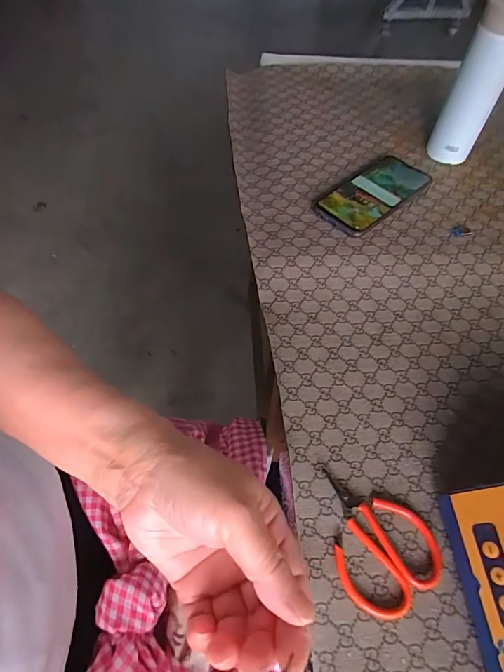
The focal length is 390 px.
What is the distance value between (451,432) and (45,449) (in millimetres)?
319

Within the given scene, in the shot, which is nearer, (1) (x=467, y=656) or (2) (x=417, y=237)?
(1) (x=467, y=656)

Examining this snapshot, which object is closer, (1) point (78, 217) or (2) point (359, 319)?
(2) point (359, 319)

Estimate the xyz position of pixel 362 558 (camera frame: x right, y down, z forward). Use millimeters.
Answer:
(84, 168, 298)

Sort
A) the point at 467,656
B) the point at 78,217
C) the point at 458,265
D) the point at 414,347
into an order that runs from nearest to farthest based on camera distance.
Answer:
the point at 467,656
the point at 414,347
the point at 458,265
the point at 78,217

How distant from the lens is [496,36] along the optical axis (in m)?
0.421

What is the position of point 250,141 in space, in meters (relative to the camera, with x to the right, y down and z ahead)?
(-0.002, -0.261, 0.529)

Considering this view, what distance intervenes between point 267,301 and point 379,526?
22.6 cm

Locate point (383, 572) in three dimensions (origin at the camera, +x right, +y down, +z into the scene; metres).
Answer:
(0.098, 0.176, 0.294)

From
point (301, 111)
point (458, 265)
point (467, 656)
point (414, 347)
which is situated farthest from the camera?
point (301, 111)

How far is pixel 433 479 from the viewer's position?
0.329m

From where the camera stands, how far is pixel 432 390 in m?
0.369

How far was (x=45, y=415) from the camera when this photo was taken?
221 millimetres

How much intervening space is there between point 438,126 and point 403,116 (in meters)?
0.102

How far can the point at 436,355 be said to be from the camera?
0.388 m

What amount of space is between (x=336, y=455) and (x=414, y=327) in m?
0.160

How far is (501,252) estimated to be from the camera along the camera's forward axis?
44.5cm

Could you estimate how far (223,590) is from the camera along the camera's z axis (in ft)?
0.684

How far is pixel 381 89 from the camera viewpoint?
0.607m

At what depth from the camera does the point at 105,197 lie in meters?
1.421

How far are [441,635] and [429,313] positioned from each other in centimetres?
27.5

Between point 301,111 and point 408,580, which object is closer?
point 408,580

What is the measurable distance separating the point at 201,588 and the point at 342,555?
135mm
